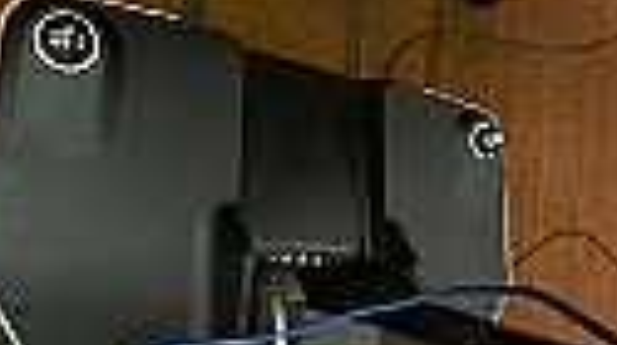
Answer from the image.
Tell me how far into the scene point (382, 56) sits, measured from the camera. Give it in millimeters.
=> The camera is 963mm from point (382, 56).
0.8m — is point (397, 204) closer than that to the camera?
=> Yes.
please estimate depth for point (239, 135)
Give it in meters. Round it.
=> Depth: 0.46m.
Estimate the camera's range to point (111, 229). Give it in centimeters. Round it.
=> 40cm from the camera.
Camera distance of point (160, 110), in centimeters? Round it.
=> Looks like 43cm.
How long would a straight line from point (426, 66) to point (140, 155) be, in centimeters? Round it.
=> Best guess: 78cm.
